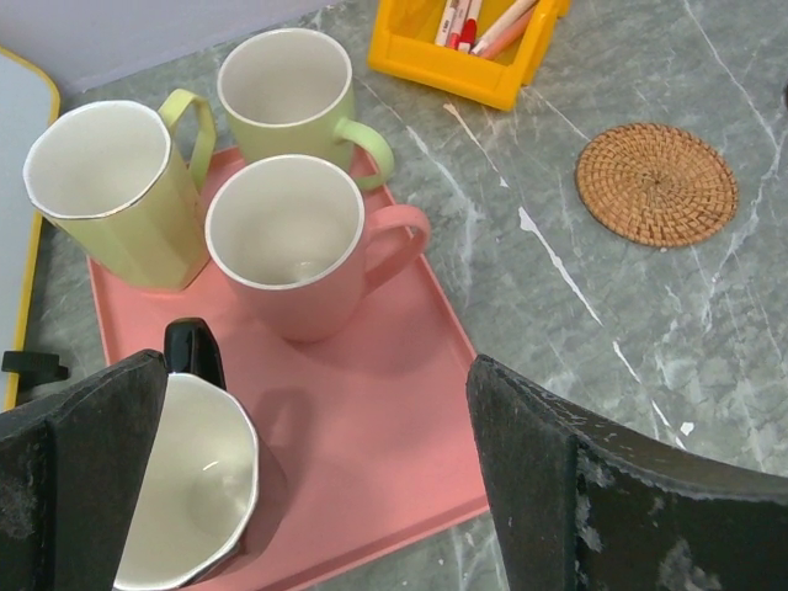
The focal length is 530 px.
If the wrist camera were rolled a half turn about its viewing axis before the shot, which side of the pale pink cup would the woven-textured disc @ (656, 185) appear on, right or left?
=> left
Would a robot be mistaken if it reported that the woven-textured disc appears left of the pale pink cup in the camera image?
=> yes
